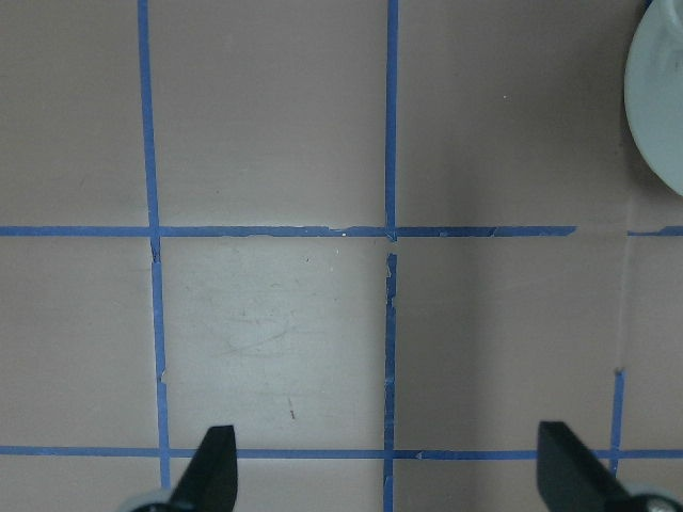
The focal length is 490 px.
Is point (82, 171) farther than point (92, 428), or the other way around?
point (92, 428)

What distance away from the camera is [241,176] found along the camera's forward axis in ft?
1.60

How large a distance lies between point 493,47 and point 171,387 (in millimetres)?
466

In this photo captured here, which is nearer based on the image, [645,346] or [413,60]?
[413,60]

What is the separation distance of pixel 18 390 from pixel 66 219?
192 mm

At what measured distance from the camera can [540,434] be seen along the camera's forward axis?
0.14 metres

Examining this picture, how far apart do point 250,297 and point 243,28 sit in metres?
0.26

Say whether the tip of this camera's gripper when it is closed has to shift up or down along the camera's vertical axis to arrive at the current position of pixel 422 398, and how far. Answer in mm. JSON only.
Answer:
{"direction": "down", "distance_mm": 89}

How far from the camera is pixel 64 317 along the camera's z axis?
508 mm

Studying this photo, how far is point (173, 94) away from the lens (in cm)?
47.6

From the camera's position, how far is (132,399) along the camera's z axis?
51.9 centimetres

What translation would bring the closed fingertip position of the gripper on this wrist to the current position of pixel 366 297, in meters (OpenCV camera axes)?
(0.010, -0.018, 0.341)

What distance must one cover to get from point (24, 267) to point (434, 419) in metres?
0.45

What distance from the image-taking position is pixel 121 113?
47.9 cm

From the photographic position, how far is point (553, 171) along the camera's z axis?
0.48 metres

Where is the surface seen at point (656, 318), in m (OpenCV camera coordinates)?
(0.317, 0.061, 0.501)

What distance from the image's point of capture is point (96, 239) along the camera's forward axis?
496 millimetres

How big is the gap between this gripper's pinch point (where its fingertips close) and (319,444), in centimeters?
39.0

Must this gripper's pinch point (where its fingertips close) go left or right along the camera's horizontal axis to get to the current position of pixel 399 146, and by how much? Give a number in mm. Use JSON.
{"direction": "right", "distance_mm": 41}

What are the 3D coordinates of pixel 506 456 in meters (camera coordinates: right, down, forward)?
(0.171, 0.209, 0.523)

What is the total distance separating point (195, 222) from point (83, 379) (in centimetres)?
20.6

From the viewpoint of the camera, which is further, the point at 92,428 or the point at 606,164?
the point at 92,428

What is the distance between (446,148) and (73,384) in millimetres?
453

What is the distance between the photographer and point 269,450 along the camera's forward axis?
1.720ft

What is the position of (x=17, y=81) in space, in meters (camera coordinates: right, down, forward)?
(-0.316, -0.171, 0.476)
